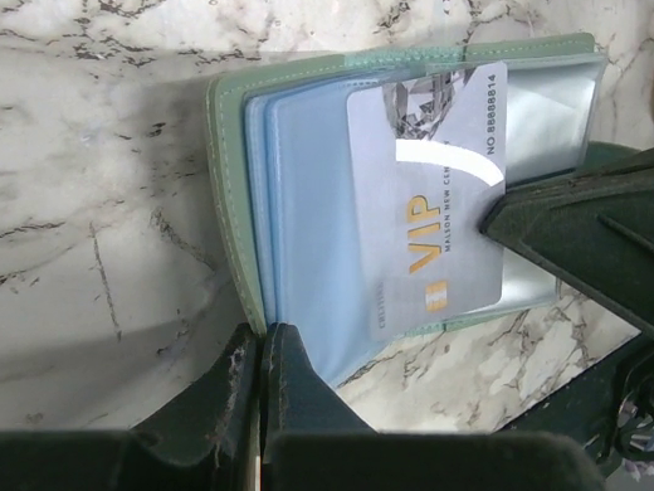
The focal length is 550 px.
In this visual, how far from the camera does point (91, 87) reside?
0.12 meters

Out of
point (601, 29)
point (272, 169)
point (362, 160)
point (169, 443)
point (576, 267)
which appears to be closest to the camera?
point (169, 443)

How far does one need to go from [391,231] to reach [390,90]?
1.67 inches

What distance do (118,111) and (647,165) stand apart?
6.47 inches

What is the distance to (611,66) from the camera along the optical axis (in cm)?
27.1

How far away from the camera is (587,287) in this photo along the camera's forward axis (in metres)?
0.19

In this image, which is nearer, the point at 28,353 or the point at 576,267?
the point at 28,353

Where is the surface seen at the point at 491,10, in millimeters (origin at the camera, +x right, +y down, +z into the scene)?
(58, -83, 200)

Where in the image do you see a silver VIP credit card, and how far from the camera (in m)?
(429, 210), 0.176 m

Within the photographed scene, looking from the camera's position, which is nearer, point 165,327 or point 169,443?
point 169,443

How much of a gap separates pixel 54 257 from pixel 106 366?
0.107ft

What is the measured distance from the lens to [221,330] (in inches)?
6.21

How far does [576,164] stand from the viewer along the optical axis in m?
0.20

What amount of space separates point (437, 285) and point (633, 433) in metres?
0.36

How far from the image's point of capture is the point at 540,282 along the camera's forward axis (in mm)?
217

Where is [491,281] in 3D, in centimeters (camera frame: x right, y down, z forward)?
(5.9, 1.3, 20.0)

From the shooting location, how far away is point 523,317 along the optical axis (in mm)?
283

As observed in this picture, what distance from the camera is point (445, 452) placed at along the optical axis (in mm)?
33
